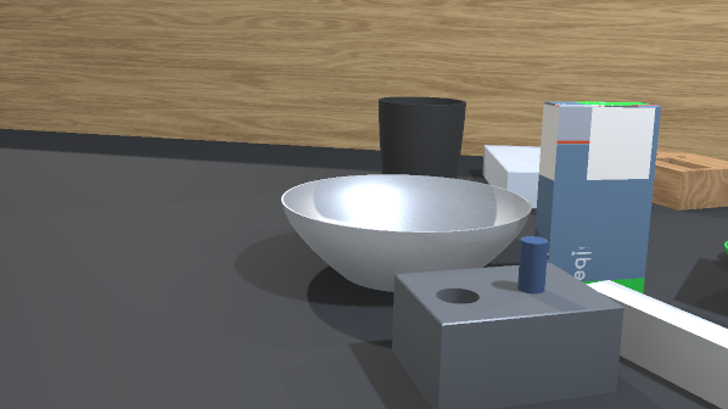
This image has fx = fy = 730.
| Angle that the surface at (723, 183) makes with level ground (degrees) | 90 |
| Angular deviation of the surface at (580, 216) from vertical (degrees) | 0 |
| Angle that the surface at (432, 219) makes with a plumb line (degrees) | 42 |
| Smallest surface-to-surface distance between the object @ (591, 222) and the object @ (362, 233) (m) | 0.005 |
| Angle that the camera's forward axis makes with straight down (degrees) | 76 |
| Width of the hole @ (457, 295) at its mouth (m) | 0.016 |
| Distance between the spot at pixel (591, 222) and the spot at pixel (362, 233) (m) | 0.113 |
